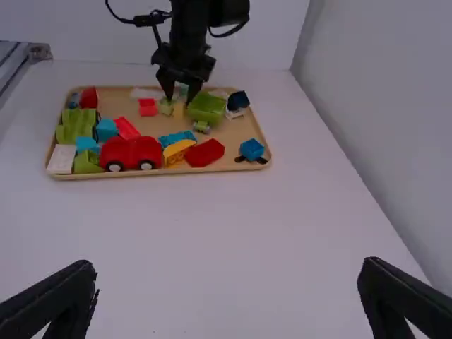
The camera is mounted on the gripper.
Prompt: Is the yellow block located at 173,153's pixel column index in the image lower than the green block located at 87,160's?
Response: no

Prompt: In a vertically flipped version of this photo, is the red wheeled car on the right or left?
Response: left

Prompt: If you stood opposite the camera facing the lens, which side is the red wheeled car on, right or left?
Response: right

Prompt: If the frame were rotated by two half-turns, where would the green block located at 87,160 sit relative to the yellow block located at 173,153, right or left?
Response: left

